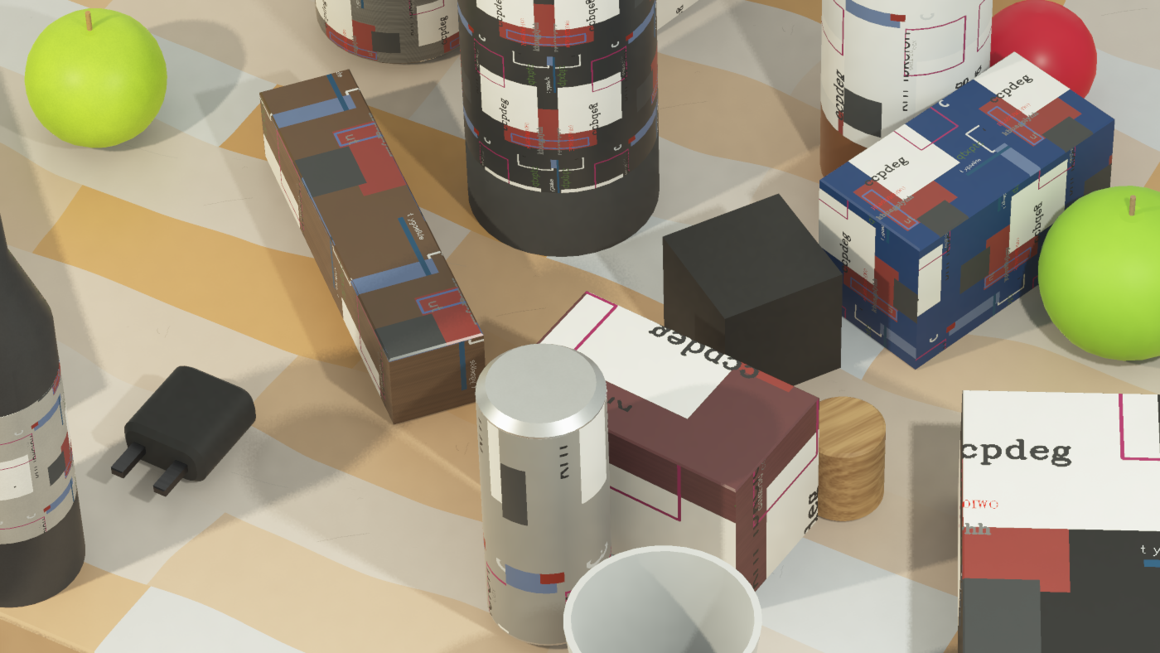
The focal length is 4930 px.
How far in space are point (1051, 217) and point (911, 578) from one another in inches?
7.69

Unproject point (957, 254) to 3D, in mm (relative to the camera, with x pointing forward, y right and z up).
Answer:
(2145, 164, 31)

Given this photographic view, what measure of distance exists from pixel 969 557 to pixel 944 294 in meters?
0.18

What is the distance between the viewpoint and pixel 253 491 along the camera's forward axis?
2.13 metres

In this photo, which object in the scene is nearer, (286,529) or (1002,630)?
(1002,630)

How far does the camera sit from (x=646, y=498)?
6.758ft

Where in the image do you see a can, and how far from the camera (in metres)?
(541, 484), 1.990 metres

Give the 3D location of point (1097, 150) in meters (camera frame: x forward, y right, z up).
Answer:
(2.181, 0.229, 0.078)

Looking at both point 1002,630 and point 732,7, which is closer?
point 1002,630

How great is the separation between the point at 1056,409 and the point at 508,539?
0.24 metres

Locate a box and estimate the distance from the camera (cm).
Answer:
(373, 246), 217.8 cm

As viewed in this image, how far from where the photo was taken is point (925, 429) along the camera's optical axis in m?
2.15

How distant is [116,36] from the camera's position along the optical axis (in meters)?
2.25

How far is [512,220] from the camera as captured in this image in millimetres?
2222

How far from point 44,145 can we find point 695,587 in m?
0.47

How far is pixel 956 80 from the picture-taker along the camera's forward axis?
219.1 cm

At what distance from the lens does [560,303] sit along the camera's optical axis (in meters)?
2.21

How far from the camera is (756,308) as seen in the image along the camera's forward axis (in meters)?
2.12

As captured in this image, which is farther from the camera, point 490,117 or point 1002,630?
point 490,117
